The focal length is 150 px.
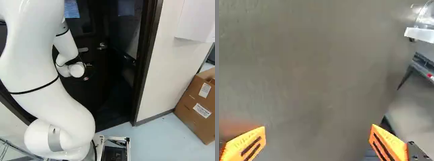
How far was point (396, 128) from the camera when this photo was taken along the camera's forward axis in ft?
4.35

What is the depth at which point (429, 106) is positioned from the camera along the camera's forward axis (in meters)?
1.10

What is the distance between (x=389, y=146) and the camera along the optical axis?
0.14m

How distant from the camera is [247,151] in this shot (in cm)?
13.7
